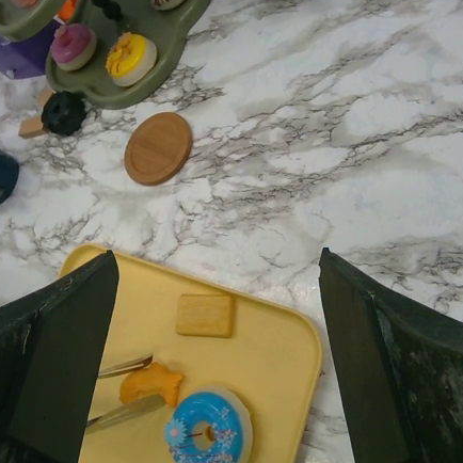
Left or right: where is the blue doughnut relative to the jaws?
left
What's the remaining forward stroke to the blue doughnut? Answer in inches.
0.4 in
